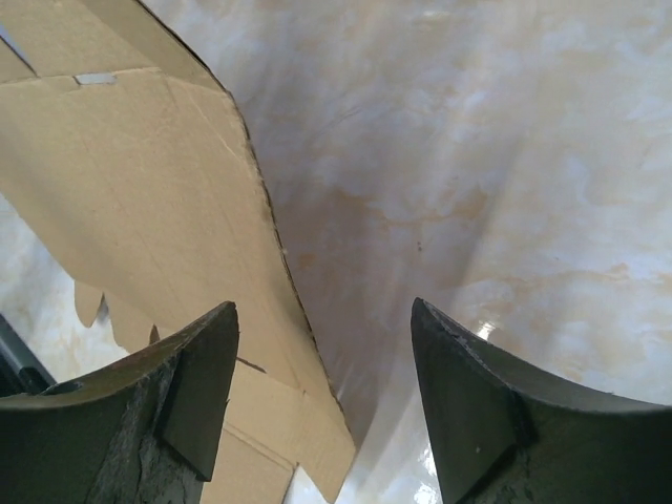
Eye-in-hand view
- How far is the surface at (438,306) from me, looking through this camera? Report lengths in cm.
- 22.7 centimetres.
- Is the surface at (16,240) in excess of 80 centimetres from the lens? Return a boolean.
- False
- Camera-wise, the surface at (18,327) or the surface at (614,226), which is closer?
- The surface at (614,226).
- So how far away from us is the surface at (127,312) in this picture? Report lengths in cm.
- 32.6 centimetres.
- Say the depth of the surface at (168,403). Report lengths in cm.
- 8.4 centimetres.
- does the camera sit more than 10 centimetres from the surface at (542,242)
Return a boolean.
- True
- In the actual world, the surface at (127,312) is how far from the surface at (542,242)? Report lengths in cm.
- 30.0 centimetres.
